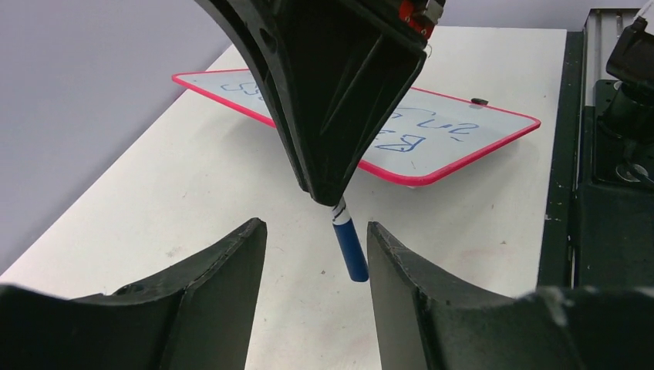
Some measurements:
Q1. If the whiteboard near (441,131) were shoved to the right across the picture, would it head toward the middle or the edge?
A1. the edge

Q2. From the middle of the image, which direction, left or right, should a sideways sweep go so that it reaches the border having never met the whiteboard near (441,131)?
A2. left

